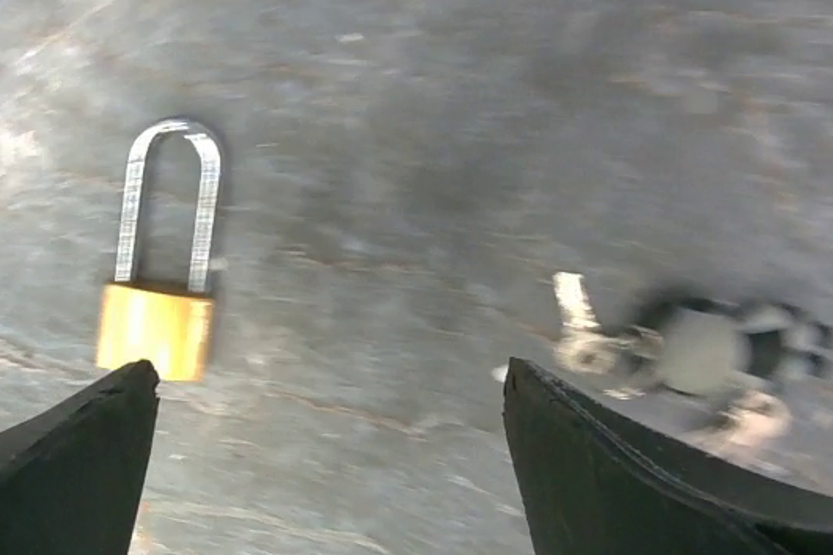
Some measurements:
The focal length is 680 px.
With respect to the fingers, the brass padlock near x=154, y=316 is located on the left.
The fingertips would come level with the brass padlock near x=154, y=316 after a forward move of 3 centimeters.
